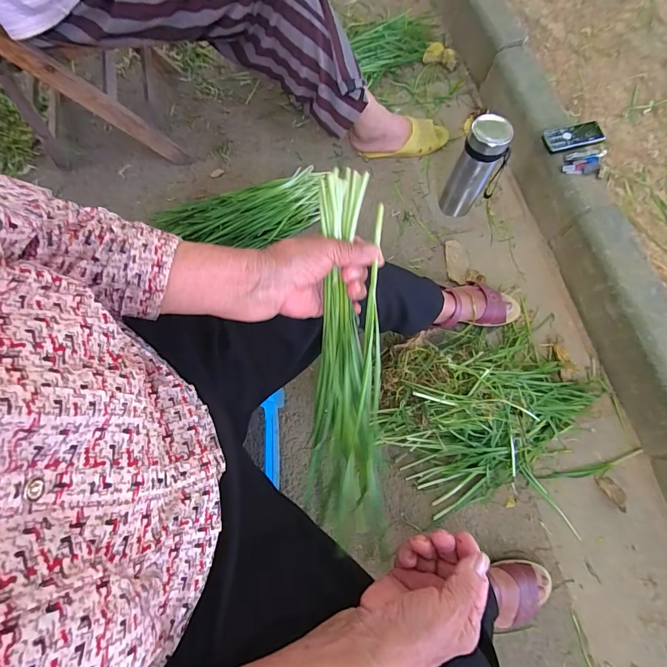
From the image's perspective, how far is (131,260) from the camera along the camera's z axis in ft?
0.967

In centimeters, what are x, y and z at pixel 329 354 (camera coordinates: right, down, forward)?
(-0.5, 2.2, 39.5)

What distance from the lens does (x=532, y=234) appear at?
0.937m

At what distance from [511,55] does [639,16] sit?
1.606ft

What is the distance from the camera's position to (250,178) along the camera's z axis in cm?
98.9

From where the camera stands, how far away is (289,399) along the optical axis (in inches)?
31.91

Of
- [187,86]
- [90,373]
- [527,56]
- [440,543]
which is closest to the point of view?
[90,373]

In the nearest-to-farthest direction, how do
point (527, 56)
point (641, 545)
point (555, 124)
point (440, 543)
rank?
1. point (440, 543)
2. point (641, 545)
3. point (555, 124)
4. point (527, 56)

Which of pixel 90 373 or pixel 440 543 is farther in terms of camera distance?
pixel 440 543

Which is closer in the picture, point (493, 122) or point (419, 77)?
point (493, 122)

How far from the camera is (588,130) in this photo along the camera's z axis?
847 mm

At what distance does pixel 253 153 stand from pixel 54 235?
86.7 centimetres

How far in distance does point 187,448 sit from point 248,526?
12.7cm

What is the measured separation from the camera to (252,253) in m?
0.330

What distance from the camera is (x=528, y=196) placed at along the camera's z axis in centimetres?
93.1

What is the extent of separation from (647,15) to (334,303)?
4.831ft

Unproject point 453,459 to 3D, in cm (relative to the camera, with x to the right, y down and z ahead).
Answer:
(24.4, 25.6, 75.3)

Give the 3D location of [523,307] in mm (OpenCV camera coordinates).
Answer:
(450, -61, 880)

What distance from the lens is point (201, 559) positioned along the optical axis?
11.01 inches

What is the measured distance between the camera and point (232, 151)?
1026mm

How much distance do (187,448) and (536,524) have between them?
2.398 ft

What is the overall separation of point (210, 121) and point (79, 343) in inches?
41.19

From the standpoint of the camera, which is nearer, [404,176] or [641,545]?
[641,545]
